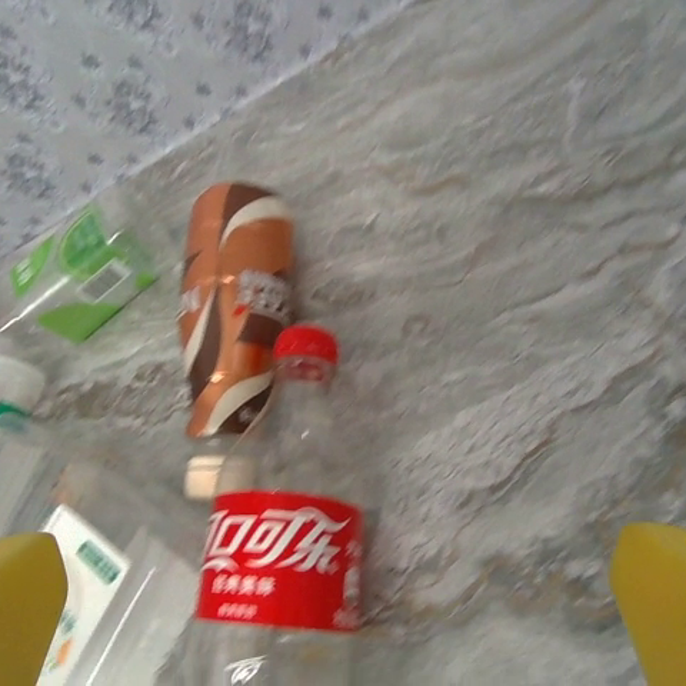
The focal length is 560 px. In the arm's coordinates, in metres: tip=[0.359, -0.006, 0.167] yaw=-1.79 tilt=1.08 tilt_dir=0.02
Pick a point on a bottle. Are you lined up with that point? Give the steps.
Bottle: pixel (280, 578)
Going straight down, the gripper lands at: (503, 638)
Gap right in the picture: about -0.061 m
Gap up in the picture: about 0.017 m
Picture right, in the arm's axes = (cos(yaw), sin(yaw)) = (cos(-1.79), sin(-1.79)) = (-0.217, -0.976)
Picture up, in the arm's axes = (-sin(yaw), cos(yaw)) = (0.976, -0.217)
Move = gap right * picture right + gap up * picture up = -0.061 * (-0.217, -0.976) + 0.017 * (0.976, -0.217) = (0.030, 0.056) m
Goal = tip + move = (0.359, -0.006) + (0.030, 0.056) = (0.389, 0.050) m
Distance to move = sqrt(0.030^2 + 0.056^2) = 0.064 m
Lined up (within 0.02 m)? 0.064 >= 0.02, so no
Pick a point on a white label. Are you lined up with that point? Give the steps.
White label: pixel (96, 565)
Going straight down, the gripper lands at: (503, 638)
Gap right in the picture: about -0.156 m
Gap up in the picture: about 0.032 m
Picture right, in the arm's axes = (cos(yaw), sin(yaw)) = (cos(-1.79), sin(-1.79)) = (-0.217, -0.976)
Picture up, in the arm's axes = (-sin(yaw), cos(yaw)) = (0.976, -0.217)
Move = gap right * picture right + gap up * picture up = -0.156 * (-0.217, -0.976) + 0.032 * (0.976, -0.217) = (0.065, 0.145) m
Goal = tip + move = (0.359, -0.006) + (0.065, 0.145) = (0.424, 0.139) m
Distance to move = sqrt(0.065^2 + 0.145^2) = 0.159 m
Lined up (within 0.02 m)? 0.159 >= 0.02, so no
